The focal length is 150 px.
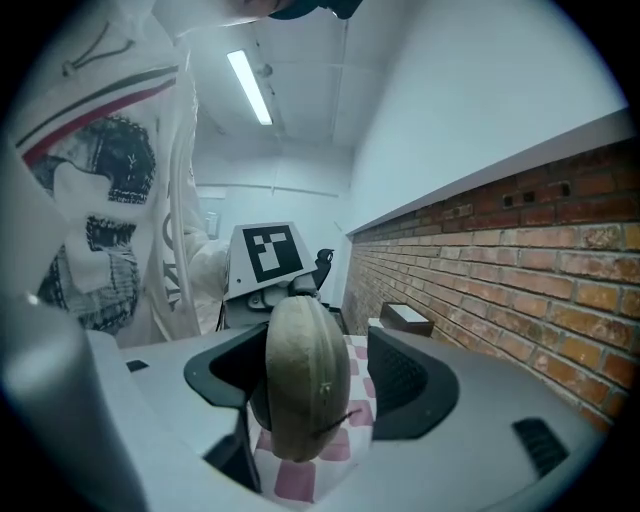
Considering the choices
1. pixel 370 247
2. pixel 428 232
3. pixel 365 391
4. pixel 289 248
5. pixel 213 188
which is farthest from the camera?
pixel 213 188

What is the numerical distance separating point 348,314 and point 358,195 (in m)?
1.634

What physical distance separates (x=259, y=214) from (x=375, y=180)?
6.767 feet

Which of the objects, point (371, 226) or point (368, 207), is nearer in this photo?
point (368, 207)

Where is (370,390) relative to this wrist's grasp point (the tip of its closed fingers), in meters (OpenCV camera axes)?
(0.153, 0.348, 0.241)

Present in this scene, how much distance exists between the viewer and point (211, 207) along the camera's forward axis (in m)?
2.474

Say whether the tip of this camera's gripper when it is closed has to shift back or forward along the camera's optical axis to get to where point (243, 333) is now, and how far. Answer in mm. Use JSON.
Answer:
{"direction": "back", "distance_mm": 40}

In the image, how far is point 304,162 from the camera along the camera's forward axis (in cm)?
247.0

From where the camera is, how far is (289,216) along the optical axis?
2579 millimetres

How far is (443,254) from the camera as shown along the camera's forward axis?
0.570m

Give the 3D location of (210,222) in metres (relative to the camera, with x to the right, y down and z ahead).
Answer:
(-2.120, -0.624, 2.503)

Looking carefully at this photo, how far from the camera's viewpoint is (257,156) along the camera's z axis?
7.906 ft

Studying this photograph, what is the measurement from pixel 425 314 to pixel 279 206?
2.567 metres

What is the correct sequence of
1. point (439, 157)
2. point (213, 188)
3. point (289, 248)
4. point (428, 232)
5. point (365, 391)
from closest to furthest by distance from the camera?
point (289, 248) → point (365, 391) → point (439, 157) → point (428, 232) → point (213, 188)

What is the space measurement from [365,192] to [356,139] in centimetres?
144.1

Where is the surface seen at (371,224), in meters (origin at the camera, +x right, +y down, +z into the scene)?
(0.489, -0.296, 1.411)

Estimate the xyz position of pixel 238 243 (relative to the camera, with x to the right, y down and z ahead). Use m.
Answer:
(-0.076, -0.011, 0.129)

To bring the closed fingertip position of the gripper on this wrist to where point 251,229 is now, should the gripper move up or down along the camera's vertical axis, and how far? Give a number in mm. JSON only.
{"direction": "up", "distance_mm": 78}

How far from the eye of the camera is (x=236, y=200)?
249.7cm

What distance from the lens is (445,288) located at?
52.6 centimetres

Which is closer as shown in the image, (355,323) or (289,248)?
(289,248)

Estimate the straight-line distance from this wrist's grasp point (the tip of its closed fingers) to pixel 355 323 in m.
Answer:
1.790

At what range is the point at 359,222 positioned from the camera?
5.451 ft

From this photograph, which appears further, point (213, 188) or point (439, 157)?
point (213, 188)

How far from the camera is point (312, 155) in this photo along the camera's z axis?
246.0 centimetres

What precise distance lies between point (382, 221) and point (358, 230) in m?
0.710
